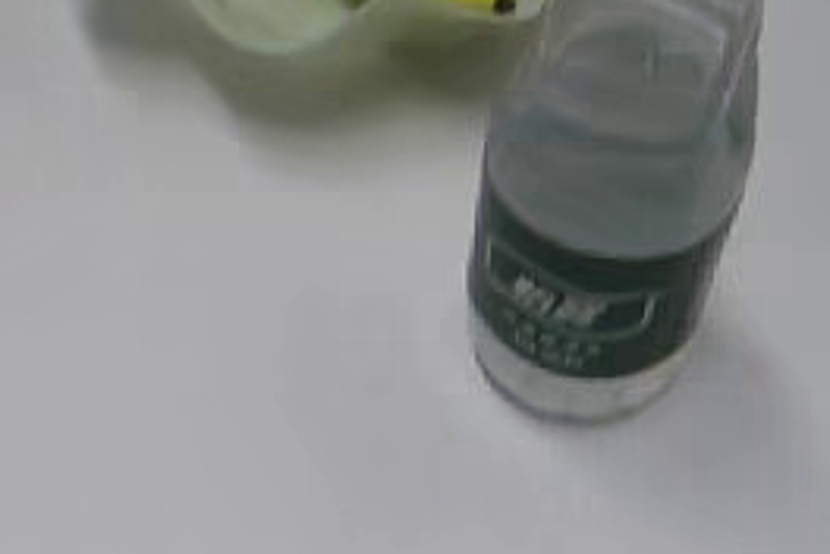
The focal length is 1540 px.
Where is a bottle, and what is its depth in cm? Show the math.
Position in the image: (614, 168)
Endpoints: (510, 83), (753, 116)
Apparent size = √((753 - 510)² + (116 - 83)²) = 245 px
Real size ≈ 4.7 cm
Distance from the camera = focal length × real size / apparent size = 1540 × 4.7 / 245 = 29.5 cm
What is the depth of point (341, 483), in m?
0.39
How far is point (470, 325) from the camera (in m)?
0.41
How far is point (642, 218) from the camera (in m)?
0.31
